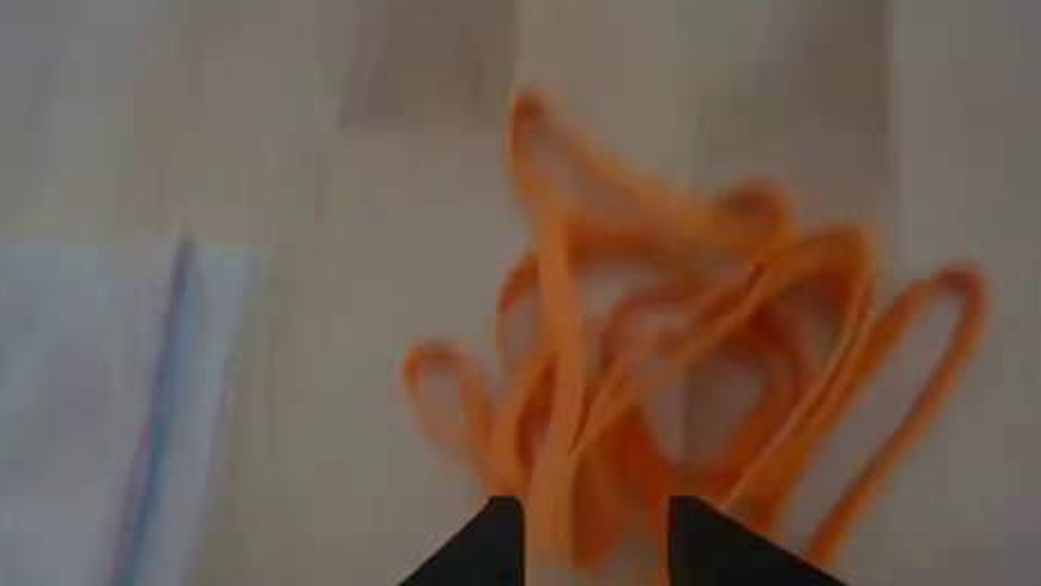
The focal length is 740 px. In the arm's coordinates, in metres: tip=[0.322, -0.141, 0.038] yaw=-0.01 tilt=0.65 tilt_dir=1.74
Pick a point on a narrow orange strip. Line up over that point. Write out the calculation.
Narrow orange strip: at (766, 286)
Spot straight below the gripper: (615, 552)
Error right in the image ≈ 0.032 m
Error up in the image ≈ 0.052 m
Image right, in the arm's axes = (cos(yaw), sin(yaw)) = (cos(-0.01), sin(-0.01)) = (1.000, -0.010)
Image up, in the arm's axes = (-sin(yaw), cos(yaw)) = (0.010, 1.000)
Move = error right * image right + error up * image up = 0.032 * (1.000, -0.010) + 0.052 * (0.010, 1.000) = (0.033, 0.052) m
Target = tip + move = (0.322, -0.141) + (0.033, 0.052) = (0.355, -0.089) m
Length of the move = sqrt(0.033^2 + 0.052^2) = 0.062 m
Lined up before moving (within 0.02 m)? 0.062 >= 0.02, so no
